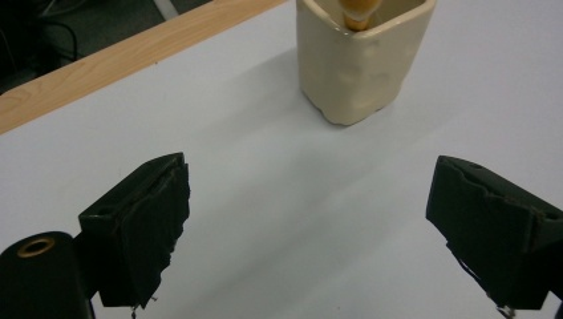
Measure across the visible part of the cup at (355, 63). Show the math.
Actual span: about 9.5 cm
Edge pixels: (298, 63), (412, 63)
Span in the image = 412 - 298 = 114 px
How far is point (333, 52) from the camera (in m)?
0.20
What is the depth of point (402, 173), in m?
0.25
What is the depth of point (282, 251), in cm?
22.5
